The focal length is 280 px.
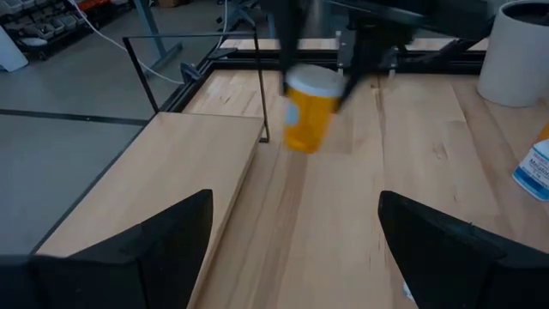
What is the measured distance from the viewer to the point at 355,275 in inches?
11.99

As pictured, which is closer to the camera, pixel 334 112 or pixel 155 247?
pixel 155 247

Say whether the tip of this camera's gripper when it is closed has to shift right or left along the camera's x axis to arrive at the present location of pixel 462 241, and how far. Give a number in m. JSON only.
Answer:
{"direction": "right", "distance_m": 0.035}

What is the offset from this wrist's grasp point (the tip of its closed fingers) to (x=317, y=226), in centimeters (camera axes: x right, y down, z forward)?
(4.2, 6.8, 24.2)

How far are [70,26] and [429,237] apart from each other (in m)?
4.549

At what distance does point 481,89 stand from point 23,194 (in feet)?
7.177

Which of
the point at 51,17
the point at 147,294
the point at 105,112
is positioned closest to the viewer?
the point at 147,294

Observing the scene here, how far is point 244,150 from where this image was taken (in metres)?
0.400

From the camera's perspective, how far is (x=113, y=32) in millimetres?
3591

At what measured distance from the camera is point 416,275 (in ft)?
0.279

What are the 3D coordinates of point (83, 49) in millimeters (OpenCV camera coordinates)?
(-2284, -1277, 3255)

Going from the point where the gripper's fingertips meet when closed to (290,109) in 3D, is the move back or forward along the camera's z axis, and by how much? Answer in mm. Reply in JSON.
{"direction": "forward", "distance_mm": 126}

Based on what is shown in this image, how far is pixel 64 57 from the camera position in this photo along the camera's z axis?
3.137 meters

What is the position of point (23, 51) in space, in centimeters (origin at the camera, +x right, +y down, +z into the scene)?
(-288.1, -120.8, 313.6)

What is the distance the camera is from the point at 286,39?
21.3 cm

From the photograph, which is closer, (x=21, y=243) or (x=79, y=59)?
(x=21, y=243)

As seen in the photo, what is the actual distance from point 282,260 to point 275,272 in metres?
0.016

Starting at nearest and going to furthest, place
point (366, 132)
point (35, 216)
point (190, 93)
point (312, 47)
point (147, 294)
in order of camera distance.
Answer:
point (147, 294)
point (366, 132)
point (190, 93)
point (312, 47)
point (35, 216)

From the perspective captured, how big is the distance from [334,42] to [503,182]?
0.516m

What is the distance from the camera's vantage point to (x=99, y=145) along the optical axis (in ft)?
6.210

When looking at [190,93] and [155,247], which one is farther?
[190,93]

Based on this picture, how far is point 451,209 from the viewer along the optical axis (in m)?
0.352

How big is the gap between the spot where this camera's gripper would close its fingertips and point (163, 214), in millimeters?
52

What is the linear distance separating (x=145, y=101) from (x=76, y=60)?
1493 millimetres

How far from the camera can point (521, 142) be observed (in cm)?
42.4

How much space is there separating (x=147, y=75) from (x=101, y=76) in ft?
1.595

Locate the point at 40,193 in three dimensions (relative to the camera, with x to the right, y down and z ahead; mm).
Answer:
(-1371, 212, 1599)
